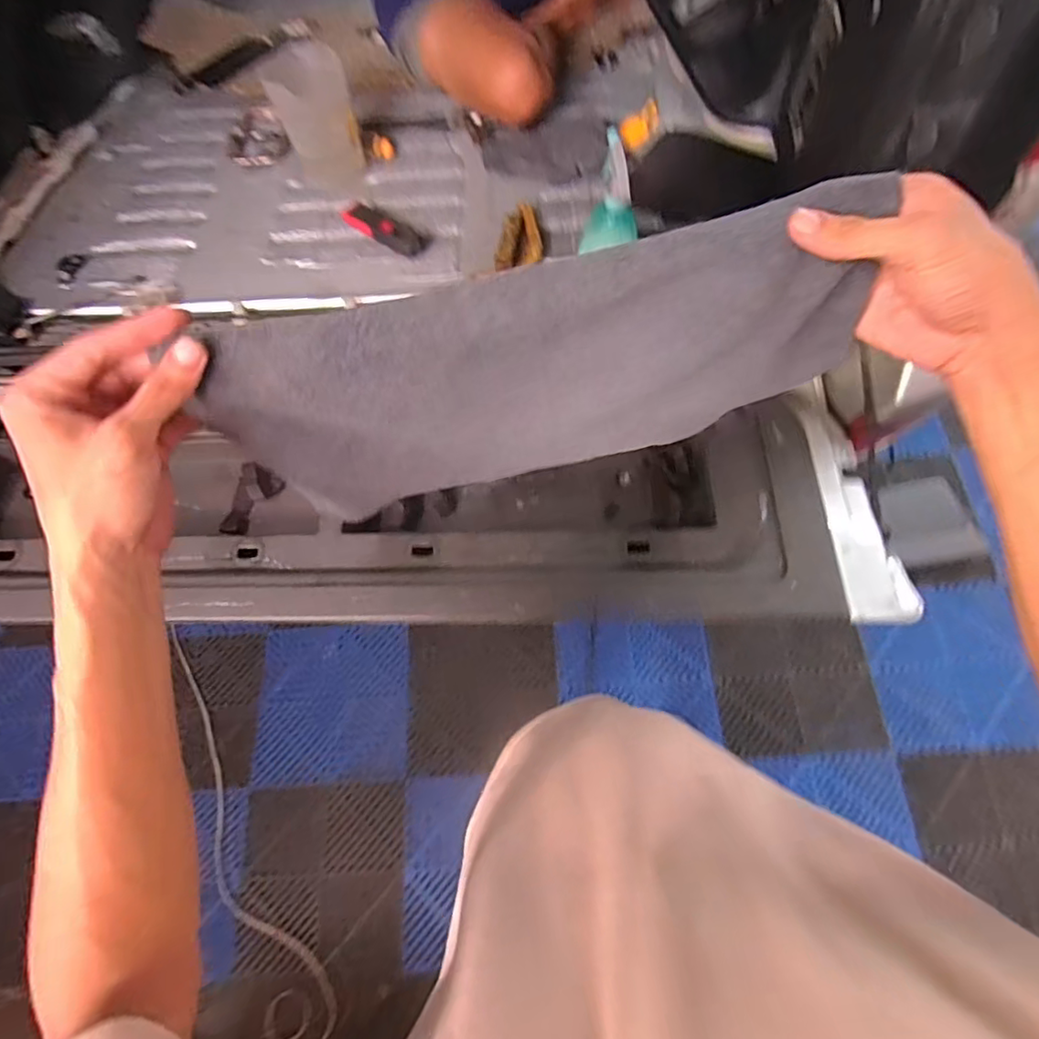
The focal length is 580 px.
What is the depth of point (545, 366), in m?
0.36
